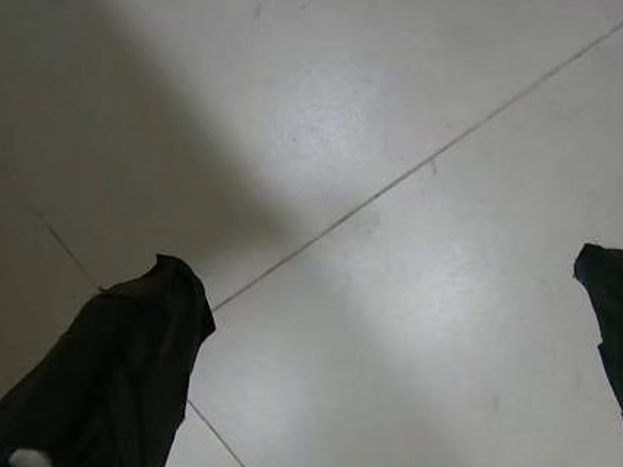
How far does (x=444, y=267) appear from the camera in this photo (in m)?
0.54

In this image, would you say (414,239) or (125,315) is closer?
(125,315)

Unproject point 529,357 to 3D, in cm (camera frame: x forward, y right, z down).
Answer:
(55.3, 20.7, 11.8)

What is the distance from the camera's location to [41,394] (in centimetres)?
6.6

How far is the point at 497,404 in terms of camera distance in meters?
0.57

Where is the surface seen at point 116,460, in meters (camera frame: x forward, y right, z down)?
(0.072, -0.023, 0.027)

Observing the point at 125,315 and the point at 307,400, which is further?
the point at 307,400

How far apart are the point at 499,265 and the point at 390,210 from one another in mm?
115

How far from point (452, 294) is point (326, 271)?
120mm

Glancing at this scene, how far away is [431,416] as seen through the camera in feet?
1.89

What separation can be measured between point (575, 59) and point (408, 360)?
0.31 meters

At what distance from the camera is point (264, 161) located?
1.742ft

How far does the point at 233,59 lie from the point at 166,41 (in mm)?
62

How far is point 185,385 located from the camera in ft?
0.31

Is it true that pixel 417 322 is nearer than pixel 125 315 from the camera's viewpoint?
No

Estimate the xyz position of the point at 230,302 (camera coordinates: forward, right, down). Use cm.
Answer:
(57.8, -7.7, 6.6)

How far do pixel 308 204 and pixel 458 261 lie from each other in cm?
14.7

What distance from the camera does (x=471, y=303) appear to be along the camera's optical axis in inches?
21.65

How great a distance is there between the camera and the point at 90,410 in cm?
6.5

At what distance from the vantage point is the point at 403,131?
50.5cm

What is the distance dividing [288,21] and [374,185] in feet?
0.51
